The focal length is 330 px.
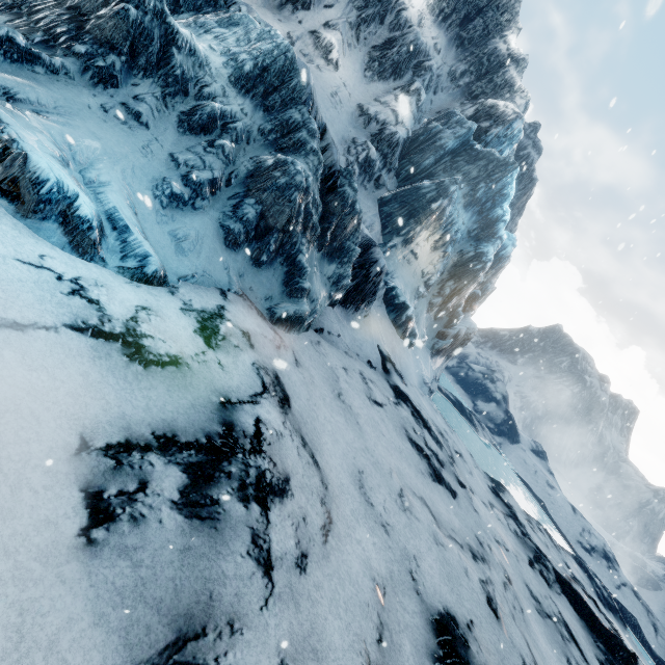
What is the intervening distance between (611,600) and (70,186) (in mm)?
36869

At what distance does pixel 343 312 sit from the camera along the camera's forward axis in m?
13.9

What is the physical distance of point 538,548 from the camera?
1451 centimetres

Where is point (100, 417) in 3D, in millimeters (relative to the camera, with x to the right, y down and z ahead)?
(-2563, 935, 3670)

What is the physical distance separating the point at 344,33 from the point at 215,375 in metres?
24.9

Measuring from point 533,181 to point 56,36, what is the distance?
4233cm

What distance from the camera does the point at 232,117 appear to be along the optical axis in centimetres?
862

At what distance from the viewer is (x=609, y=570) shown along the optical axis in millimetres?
35375

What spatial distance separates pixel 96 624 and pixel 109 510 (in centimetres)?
85

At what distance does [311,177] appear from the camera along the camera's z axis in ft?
30.9

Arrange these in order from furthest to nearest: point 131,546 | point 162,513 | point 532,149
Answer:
1. point 532,149
2. point 162,513
3. point 131,546

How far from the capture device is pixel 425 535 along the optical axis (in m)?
7.59

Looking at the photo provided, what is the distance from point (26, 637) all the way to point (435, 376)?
25750 mm

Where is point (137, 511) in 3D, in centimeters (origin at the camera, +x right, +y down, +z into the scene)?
(-191, 175, 325)

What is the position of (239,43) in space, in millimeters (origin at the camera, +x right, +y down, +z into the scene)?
(-2561, -7969, 9156)

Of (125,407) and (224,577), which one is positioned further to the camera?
(125,407)

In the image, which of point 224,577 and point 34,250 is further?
point 34,250

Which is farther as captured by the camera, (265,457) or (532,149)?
(532,149)

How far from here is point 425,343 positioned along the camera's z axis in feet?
79.6

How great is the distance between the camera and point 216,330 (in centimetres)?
608

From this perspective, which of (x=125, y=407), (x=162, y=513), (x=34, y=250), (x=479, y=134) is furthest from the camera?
(x=479, y=134)

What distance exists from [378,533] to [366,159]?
18.8 meters

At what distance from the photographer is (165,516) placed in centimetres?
339
